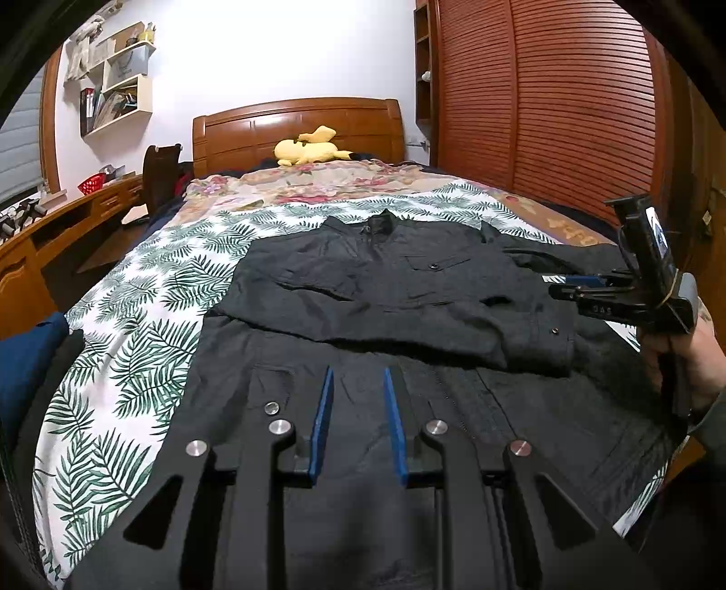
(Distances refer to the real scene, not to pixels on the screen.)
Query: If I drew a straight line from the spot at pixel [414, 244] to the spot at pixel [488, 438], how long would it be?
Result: 15.9 inches
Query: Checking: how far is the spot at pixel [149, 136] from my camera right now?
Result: 49.9 inches
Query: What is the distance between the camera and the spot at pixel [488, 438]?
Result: 7.1 inches
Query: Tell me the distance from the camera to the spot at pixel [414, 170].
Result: 55.8 inches
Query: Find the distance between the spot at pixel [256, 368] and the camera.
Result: 10.3 inches
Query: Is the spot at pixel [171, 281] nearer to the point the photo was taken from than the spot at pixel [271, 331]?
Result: no
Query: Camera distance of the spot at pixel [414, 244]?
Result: 20.5 inches
